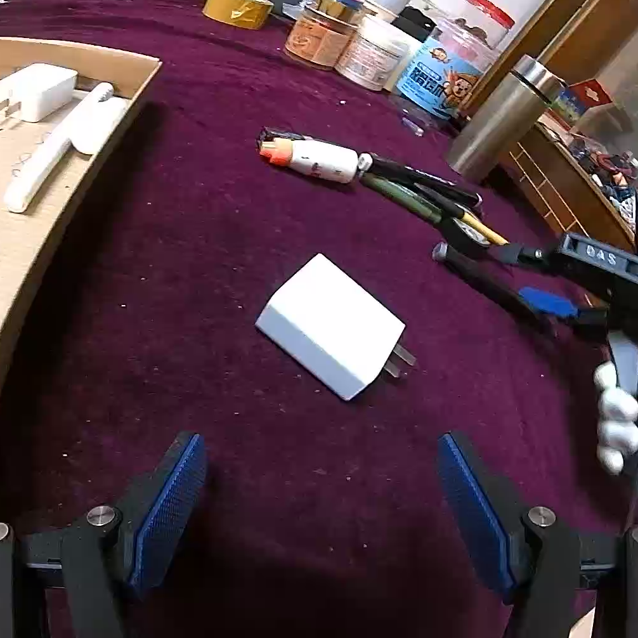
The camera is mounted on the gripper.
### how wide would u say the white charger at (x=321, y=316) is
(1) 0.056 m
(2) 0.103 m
1

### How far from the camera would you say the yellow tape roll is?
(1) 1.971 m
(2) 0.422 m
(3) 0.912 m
2

